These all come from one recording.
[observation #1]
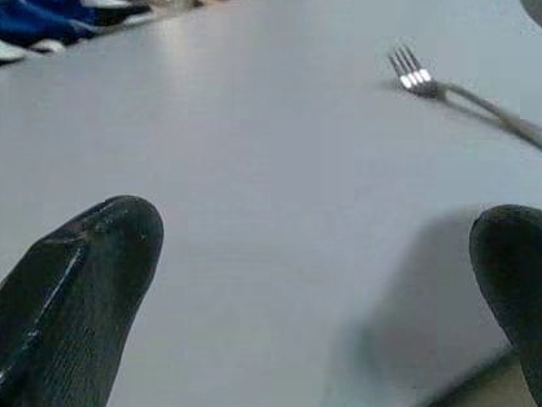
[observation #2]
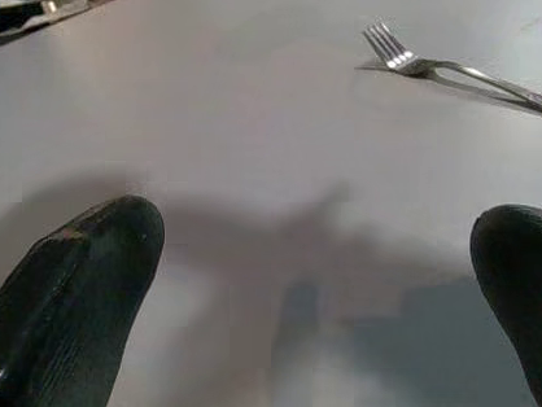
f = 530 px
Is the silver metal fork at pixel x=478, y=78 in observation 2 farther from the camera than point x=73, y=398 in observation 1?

Yes.

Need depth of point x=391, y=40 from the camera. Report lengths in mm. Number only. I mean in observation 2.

413

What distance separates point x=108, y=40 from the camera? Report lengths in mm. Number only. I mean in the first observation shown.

753

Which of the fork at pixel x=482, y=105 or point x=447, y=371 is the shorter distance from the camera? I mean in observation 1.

point x=447, y=371

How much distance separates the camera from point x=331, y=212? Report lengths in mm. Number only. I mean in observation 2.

269

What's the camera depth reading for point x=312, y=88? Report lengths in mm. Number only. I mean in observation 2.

382

